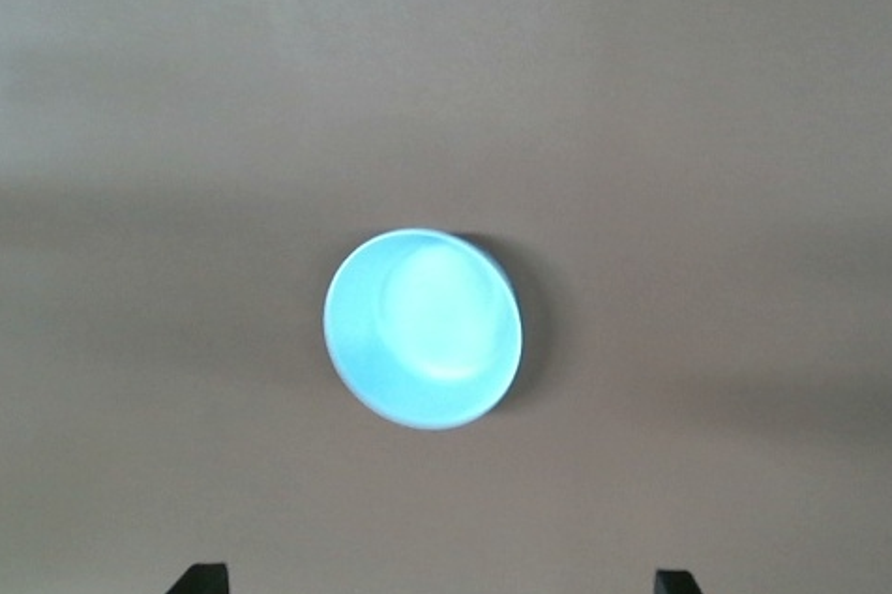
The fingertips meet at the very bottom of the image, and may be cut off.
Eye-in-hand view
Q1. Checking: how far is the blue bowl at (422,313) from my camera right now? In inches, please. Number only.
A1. 18.0

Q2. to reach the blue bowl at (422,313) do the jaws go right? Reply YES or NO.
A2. NO

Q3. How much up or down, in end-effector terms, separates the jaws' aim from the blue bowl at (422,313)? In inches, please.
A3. up: 1.2

